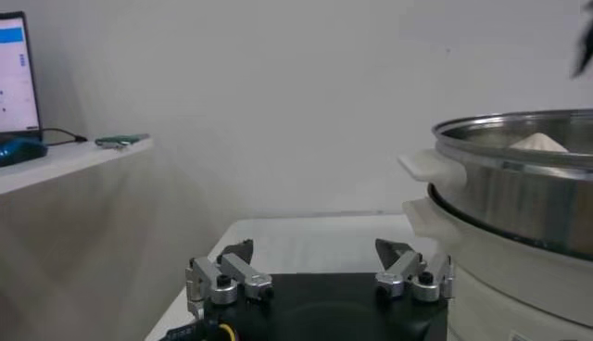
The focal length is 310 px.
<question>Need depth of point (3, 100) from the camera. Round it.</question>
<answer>64 cm</answer>
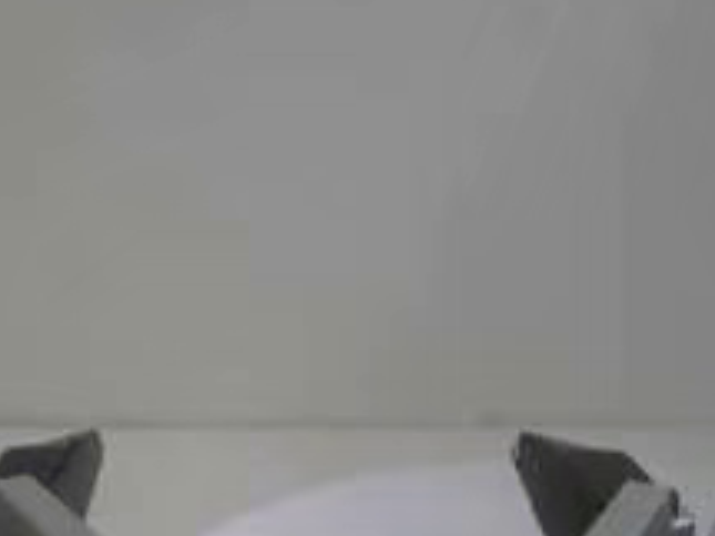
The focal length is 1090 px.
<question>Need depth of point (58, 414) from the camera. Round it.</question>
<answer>72 cm</answer>
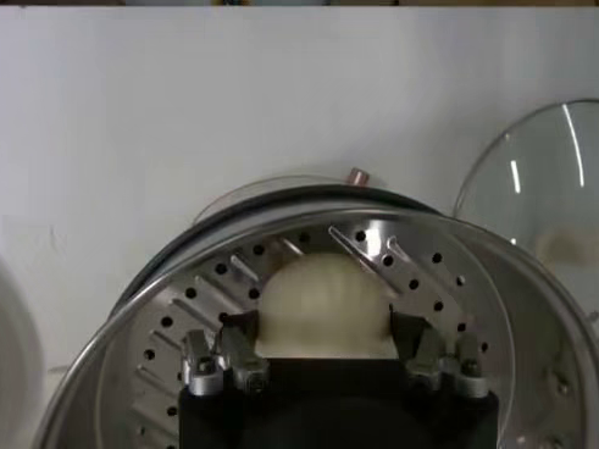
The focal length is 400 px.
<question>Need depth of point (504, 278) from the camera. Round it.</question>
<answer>25 cm</answer>
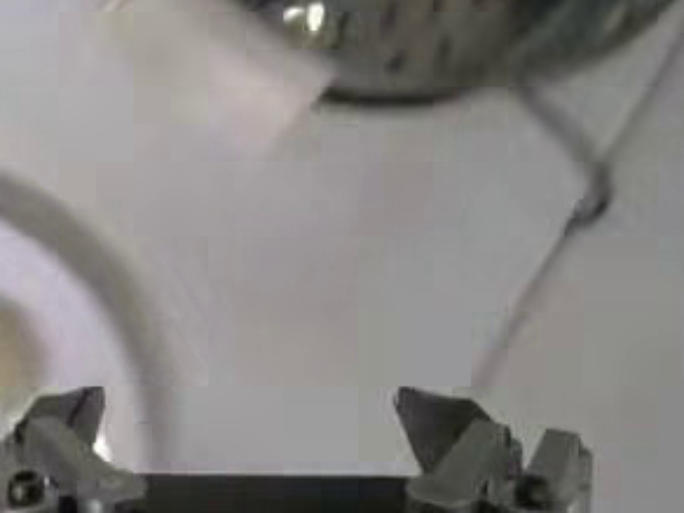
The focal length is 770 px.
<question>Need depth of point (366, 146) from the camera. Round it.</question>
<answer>52 cm</answer>
